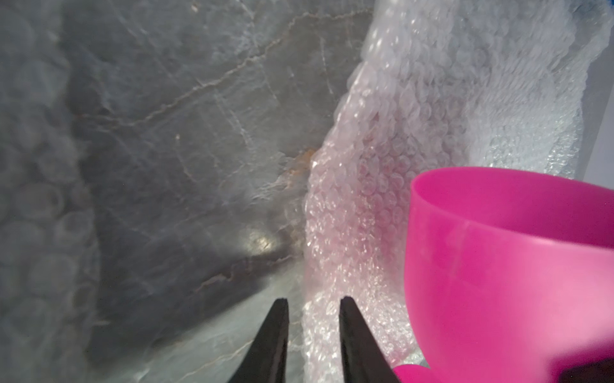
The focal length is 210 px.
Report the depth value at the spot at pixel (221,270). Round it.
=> 0.09 meters
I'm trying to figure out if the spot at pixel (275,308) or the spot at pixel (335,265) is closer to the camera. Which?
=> the spot at pixel (275,308)
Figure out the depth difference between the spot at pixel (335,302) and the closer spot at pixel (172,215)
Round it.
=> 0.06 meters
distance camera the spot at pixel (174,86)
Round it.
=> 0.07 meters
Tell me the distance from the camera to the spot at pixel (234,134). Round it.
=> 0.08 meters
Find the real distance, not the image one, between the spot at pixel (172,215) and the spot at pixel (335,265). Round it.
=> 0.09 meters
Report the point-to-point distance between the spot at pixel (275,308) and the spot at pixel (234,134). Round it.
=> 0.07 meters
